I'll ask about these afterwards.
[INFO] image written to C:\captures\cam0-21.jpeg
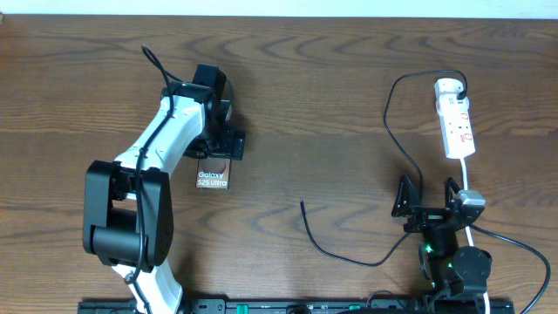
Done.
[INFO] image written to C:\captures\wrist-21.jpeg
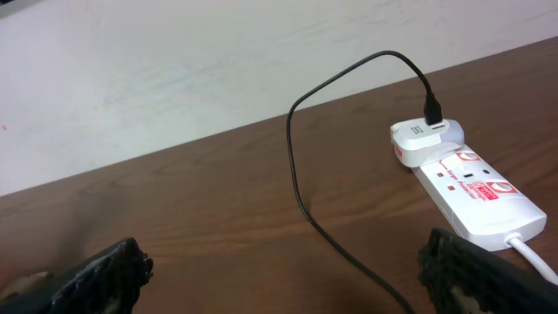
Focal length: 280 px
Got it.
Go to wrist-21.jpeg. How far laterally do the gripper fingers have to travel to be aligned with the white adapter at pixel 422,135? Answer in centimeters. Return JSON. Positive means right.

{"right_cm": 16}

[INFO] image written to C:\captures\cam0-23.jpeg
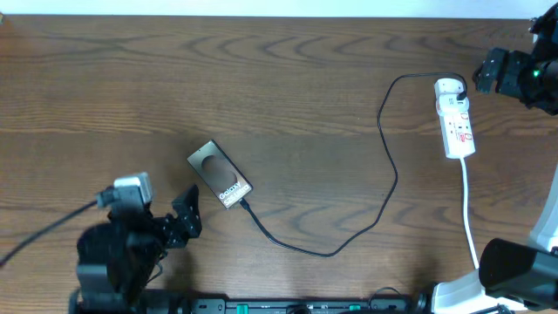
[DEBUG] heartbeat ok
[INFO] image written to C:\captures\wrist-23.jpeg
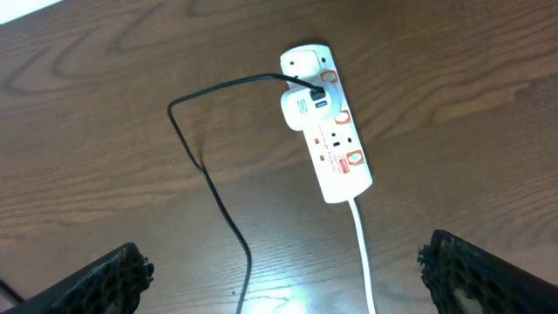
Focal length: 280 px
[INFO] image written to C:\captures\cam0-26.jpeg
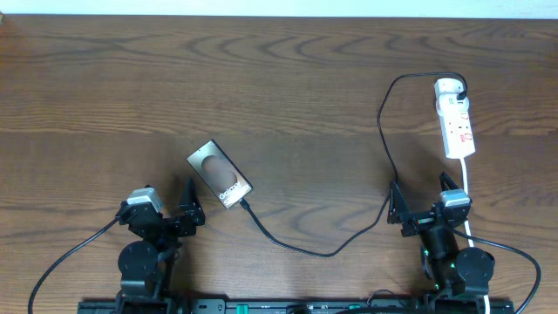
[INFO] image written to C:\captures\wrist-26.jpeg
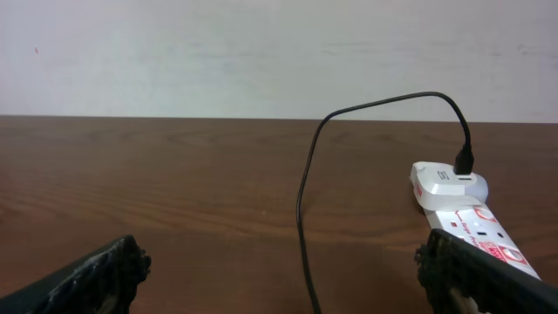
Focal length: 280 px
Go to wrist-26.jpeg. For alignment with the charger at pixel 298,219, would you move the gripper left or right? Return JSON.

{"result": "right"}

